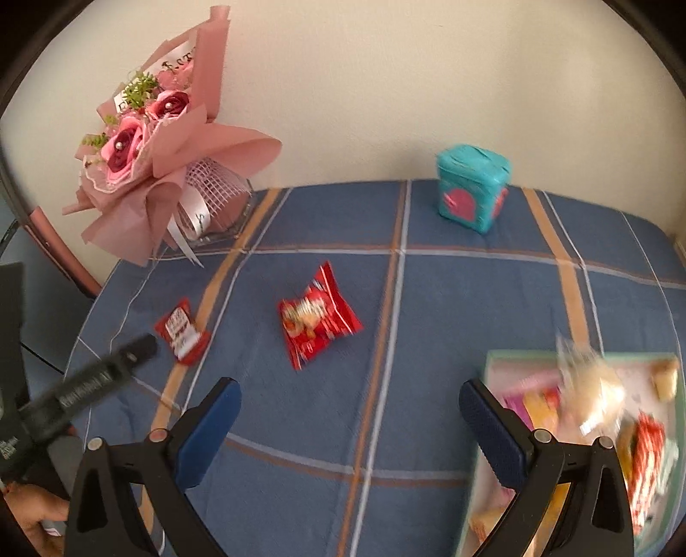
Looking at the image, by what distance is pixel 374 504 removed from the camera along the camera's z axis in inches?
6.29

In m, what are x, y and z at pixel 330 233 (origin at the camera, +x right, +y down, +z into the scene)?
(-0.021, -0.088, 0.331)

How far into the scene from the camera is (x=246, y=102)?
1.004 ft

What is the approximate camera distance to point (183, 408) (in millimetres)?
230

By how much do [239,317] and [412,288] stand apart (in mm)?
192

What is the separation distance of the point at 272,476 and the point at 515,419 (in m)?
0.200

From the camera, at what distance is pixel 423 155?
13.52 inches

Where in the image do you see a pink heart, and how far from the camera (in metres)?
(471, 199), 0.262 metres

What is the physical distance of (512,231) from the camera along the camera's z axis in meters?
0.282

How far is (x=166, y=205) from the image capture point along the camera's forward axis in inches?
8.86

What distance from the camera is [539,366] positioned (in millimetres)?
168

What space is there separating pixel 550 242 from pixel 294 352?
0.338 metres

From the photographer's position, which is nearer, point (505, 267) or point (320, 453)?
point (320, 453)

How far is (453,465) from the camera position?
0.166 meters

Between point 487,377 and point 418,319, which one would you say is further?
point 418,319

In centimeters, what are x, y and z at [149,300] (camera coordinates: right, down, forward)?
(-32.2, -0.2, 34.1)

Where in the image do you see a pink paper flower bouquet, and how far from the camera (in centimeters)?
[158,141], 15.0 centimeters

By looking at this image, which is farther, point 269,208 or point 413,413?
point 269,208

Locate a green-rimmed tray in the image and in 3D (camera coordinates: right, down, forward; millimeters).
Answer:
(493, 357), at (113, 43, 179)

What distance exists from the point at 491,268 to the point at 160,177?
0.362 metres
